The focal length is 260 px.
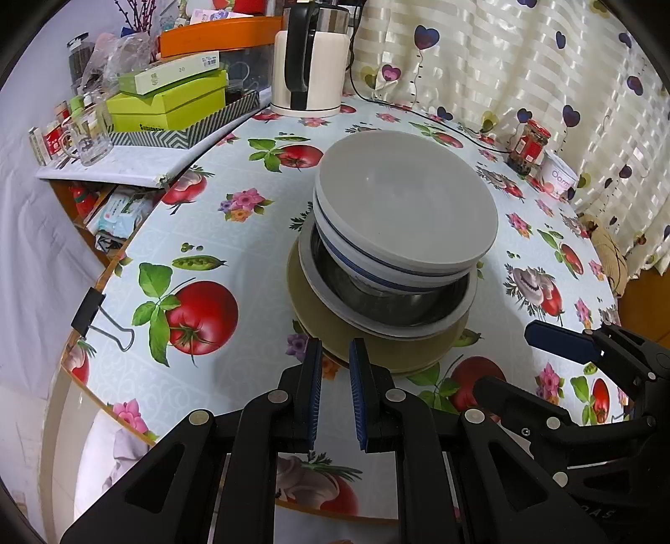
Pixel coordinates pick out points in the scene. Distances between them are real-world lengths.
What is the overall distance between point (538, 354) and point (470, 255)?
199 mm

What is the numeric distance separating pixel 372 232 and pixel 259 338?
0.123m

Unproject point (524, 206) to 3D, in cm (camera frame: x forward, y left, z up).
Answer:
(36.0, -35.0, 13.6)

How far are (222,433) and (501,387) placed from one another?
117 millimetres

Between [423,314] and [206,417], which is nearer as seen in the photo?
[206,417]

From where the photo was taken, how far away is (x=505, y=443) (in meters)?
0.050

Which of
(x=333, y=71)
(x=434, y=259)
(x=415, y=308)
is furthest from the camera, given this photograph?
(x=333, y=71)

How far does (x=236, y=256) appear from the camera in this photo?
0.740ft

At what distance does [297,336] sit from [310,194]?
6.58 inches

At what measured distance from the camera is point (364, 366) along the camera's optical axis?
0.095 metres

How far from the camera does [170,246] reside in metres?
0.223

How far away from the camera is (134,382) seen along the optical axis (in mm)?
150

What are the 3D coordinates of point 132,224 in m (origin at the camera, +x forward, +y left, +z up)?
(0.511, 0.522, 0.148)

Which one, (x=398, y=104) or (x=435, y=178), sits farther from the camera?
(x=398, y=104)

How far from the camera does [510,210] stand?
33.8cm

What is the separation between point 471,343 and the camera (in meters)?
0.205

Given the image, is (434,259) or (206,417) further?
(434,259)

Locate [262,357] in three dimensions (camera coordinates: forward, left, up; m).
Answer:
(0.180, 0.052, -0.056)

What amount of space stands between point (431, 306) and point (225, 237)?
19.6 cm

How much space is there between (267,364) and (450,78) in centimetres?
66.6

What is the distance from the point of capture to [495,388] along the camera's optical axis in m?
0.097

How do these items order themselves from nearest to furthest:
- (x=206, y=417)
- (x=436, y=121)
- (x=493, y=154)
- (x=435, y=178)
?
1. (x=206, y=417)
2. (x=435, y=178)
3. (x=493, y=154)
4. (x=436, y=121)

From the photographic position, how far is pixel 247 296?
0.676 ft
